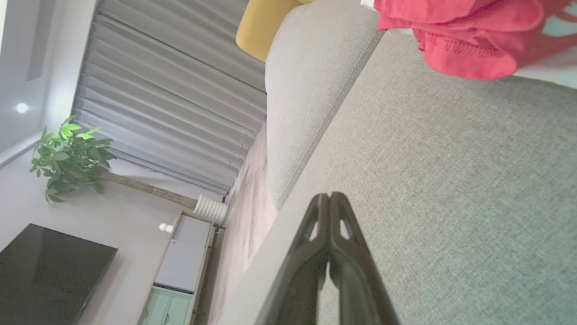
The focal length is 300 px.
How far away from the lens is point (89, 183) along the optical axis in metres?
3.228

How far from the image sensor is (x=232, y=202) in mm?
3479

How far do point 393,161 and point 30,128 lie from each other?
13.885ft

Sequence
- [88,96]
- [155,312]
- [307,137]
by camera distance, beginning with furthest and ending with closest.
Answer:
[88,96] → [155,312] → [307,137]

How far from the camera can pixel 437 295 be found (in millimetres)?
146

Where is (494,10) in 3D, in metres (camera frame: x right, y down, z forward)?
(0.083, -0.062, 0.112)

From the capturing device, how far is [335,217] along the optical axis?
0.088m

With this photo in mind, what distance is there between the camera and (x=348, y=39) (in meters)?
0.584

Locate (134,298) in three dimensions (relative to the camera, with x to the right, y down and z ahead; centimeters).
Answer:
(-125.5, 111.8, 249.7)

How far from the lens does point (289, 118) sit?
73.2 centimetres

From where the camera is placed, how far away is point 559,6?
3.55 inches

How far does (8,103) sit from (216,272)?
2468 mm

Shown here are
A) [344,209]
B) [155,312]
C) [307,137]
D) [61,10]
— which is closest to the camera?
[344,209]

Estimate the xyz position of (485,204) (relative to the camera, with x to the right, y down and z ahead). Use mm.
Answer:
(103, 22, 141)

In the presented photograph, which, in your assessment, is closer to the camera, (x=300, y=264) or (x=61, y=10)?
(x=300, y=264)

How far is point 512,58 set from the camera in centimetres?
10.9

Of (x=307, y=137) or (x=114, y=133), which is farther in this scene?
(x=114, y=133)

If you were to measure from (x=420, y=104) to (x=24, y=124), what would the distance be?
4129 millimetres

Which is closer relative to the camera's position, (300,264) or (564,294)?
(300,264)

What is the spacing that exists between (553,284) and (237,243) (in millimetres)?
2471

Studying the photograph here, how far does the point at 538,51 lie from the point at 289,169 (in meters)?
0.560

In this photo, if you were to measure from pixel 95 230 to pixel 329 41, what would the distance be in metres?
2.999

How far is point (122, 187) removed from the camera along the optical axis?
345.5cm
